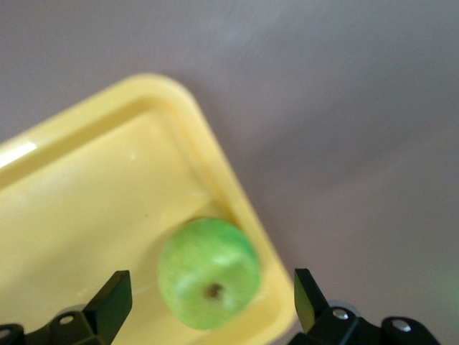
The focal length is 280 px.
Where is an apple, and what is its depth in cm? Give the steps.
Pixel: (209, 276)
Opposite edges: (164, 301), (250, 244)
Size in the image = √((250 − 164)² + (301 − 244)²) = 103 px
True size ≈ 7.4 cm
Distance from the camera = focal length × true size ÷ size in the image = 280 × 7.4 ÷ 103 = 20.1 cm
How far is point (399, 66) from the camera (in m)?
0.26
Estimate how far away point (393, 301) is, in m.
0.33
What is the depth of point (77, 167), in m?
0.21
